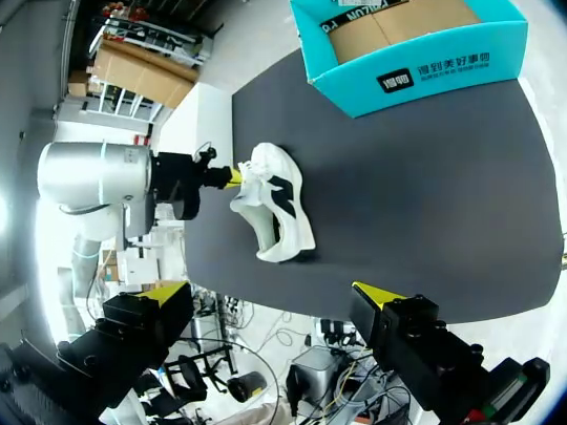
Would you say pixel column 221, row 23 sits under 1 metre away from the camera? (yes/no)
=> no
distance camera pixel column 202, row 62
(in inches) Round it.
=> 110
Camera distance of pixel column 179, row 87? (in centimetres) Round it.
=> 292
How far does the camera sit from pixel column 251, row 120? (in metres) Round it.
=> 0.63
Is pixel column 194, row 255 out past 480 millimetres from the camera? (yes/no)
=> yes
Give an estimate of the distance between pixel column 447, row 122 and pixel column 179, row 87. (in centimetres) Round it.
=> 379
